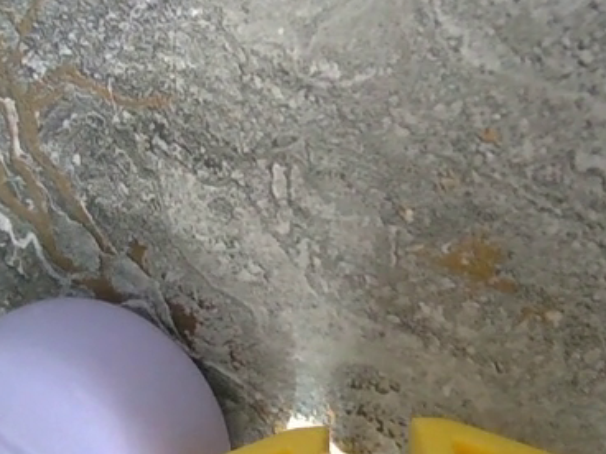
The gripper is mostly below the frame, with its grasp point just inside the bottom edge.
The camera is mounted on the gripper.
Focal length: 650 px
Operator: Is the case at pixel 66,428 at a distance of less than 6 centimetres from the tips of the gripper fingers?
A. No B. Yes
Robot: B. Yes
